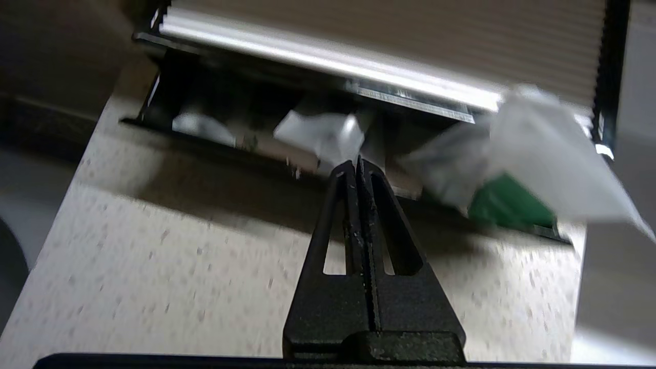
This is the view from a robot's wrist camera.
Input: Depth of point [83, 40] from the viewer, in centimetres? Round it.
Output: 23 centimetres.
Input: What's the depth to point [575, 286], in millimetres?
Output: 198 millimetres.
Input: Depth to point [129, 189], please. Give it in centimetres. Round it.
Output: 21 centimetres.
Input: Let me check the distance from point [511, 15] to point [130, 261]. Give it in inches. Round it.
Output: 10 inches.
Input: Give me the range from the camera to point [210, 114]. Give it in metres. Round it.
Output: 0.19 metres.
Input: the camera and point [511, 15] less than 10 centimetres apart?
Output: No.
